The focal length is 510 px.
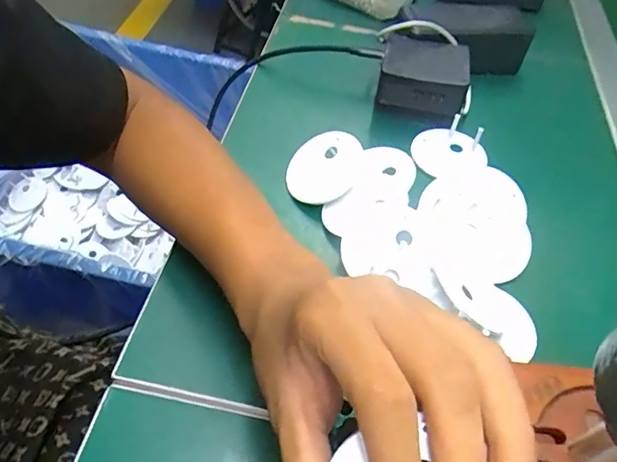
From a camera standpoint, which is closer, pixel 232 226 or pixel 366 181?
pixel 232 226

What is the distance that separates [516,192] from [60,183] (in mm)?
711

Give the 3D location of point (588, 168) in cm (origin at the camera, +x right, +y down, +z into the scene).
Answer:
(28.5, -6.4, 51.9)

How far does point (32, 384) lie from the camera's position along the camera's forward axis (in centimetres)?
38.7

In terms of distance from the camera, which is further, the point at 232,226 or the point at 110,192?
the point at 110,192

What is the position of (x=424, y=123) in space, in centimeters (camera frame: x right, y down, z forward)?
(10.0, -9.3, 43.8)

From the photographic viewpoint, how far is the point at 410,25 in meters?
0.444

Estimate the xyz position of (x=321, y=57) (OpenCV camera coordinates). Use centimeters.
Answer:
(1.2, -15.8, 46.1)

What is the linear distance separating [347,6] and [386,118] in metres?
0.177

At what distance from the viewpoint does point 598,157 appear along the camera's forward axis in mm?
509

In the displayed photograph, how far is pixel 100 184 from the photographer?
822 mm

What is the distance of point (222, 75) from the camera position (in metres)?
0.740

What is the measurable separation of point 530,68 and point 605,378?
1.386ft

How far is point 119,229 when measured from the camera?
31.48 inches

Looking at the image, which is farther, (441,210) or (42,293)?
(42,293)

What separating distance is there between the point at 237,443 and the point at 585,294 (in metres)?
0.530

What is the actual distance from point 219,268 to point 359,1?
1.281 ft

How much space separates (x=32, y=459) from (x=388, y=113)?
390 mm

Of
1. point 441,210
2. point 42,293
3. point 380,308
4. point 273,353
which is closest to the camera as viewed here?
point 380,308

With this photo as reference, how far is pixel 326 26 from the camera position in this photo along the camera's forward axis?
20.85 inches

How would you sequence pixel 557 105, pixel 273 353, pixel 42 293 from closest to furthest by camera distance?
1. pixel 273 353
2. pixel 557 105
3. pixel 42 293

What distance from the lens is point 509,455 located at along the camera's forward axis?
0.492 feet

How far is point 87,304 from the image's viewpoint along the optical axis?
583 mm
